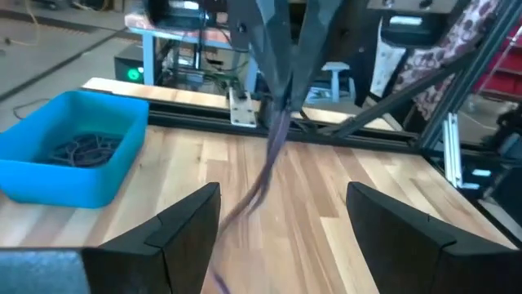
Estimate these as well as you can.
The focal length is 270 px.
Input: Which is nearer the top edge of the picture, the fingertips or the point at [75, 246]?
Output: the fingertips
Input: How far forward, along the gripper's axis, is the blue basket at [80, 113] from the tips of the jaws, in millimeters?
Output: about 322 millimeters
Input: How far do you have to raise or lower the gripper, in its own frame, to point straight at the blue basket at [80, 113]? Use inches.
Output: 1.4 inches down
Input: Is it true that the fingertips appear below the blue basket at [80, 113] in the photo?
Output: yes
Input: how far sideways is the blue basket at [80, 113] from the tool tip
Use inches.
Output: 12.1 inches to the left
